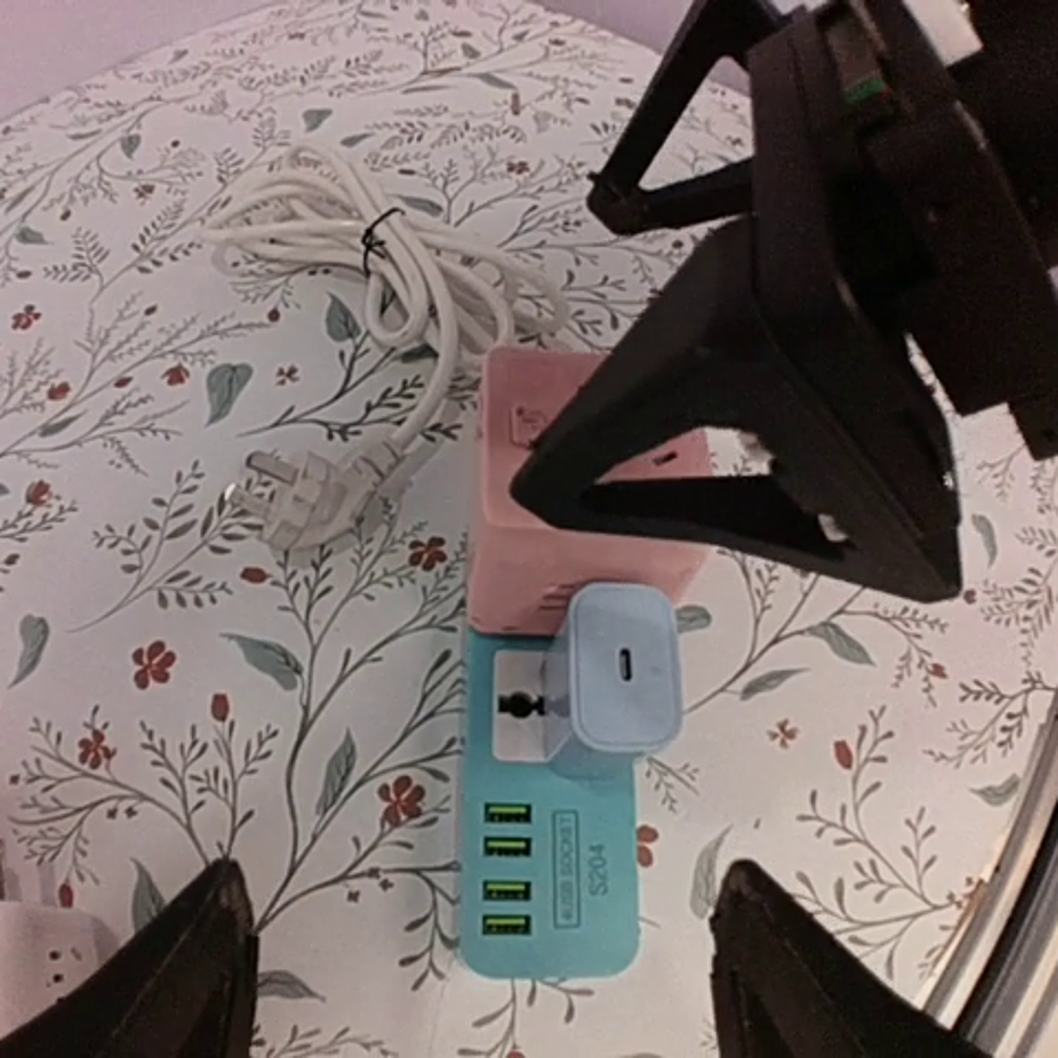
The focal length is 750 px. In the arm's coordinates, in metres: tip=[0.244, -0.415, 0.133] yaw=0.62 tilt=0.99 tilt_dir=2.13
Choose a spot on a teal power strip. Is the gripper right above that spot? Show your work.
Teal power strip: pixel (552, 884)
Spot straight below the gripper: (439, 923)
Offset right in the image: about 0.028 m
Offset up in the image: about 0.010 m
Image right, in the arm's axes = (cos(yaw), sin(yaw)) = (cos(0.62), sin(0.62)) = (0.814, 0.581)
Image up, in the arm's axes = (-sin(yaw), cos(yaw)) = (-0.581, 0.814)
Move = offset right * image right + offset up * image up = 0.028 * (0.814, 0.581) + 0.010 * (-0.581, 0.814) = (0.017, 0.024) m
Target = tip + move = (0.244, -0.415) + (0.017, 0.024) = (0.261, -0.391) m
Length of the move = sqrt(0.017^2 + 0.024^2) = 0.029 m
Lined up (within 0.02 m)? 0.029 >= 0.02, so no
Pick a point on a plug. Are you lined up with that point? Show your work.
Plug: pixel (607, 673)
Spot straight below the gripper: (439, 923)
Offset right in the image: about 0.034 m
Offset up in the image: about 0.056 m
Image right, in the arm's axes = (cos(yaw), sin(yaw)) = (cos(0.62), sin(0.62)) = (0.814, 0.581)
Image up, in the arm's axes = (-sin(yaw), cos(yaw)) = (-0.581, 0.814)
Move = offset right * image right + offset up * image up = 0.034 * (0.814, 0.581) + 0.056 * (-0.581, 0.814) = (-0.005, 0.065) m
Target = tip + move = (0.244, -0.415) + (-0.005, 0.065) = (0.239, -0.350) m
Length of the move = sqrt((-0.005)^2 + 0.065^2) = 0.065 m
Lined up (within 0.02 m)? 0.065 >= 0.02, so no
